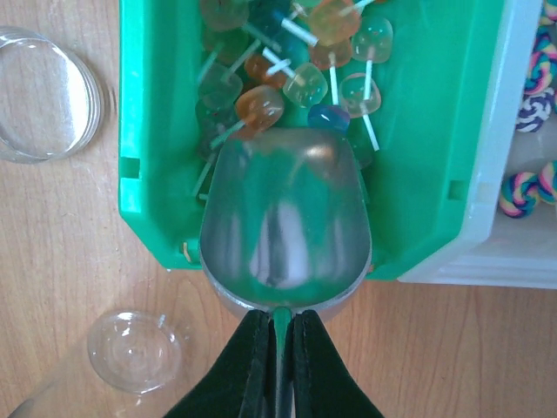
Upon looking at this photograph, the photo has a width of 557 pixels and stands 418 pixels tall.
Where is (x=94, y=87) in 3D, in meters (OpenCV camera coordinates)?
(-0.098, -0.064, 0.178)

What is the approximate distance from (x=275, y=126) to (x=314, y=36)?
0.048m

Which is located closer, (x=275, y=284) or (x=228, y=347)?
(x=228, y=347)

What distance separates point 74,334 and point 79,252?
5.6cm

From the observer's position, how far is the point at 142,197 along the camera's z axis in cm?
11.7

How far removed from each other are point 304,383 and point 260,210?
0.072m

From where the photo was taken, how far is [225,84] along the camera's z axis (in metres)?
0.173

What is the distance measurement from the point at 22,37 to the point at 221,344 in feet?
0.668

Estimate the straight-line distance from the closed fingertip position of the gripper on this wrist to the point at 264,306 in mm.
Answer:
8

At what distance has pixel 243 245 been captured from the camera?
11.3 centimetres

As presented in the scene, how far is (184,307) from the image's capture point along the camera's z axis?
212mm

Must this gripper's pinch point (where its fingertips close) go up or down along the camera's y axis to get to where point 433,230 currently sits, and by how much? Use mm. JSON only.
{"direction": "up", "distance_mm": 26}

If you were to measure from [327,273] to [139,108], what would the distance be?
0.262 feet

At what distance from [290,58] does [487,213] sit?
0.380 ft

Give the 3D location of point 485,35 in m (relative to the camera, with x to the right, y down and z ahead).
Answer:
(0.066, -0.056, 0.109)

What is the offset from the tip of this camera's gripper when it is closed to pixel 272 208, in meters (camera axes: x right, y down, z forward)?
(-0.003, -0.034, 0.031)

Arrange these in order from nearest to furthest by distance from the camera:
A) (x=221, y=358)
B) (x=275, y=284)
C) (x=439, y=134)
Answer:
(x=221, y=358) → (x=275, y=284) → (x=439, y=134)

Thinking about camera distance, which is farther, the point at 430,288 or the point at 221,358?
the point at 430,288

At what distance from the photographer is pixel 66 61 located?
6.95 inches

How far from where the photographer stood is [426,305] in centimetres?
21.7

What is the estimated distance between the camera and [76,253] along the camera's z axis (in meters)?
0.201

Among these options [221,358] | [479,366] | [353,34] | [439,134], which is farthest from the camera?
[479,366]

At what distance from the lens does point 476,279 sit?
0.560 ft

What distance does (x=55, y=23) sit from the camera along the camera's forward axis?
17.3 centimetres

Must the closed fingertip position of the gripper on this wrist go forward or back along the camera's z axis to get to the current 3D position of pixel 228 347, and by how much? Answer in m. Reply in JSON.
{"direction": "back", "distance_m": 0.024}

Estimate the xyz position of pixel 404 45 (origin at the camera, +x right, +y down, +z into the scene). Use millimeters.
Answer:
(60, -78, 161)

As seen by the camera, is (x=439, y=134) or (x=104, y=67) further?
(x=104, y=67)
